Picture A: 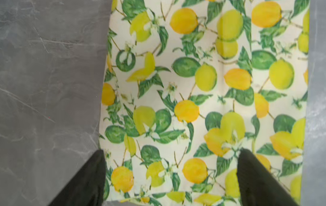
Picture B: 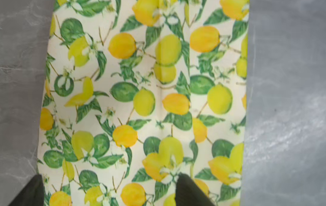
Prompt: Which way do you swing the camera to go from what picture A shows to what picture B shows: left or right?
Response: right

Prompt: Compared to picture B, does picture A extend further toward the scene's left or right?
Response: left

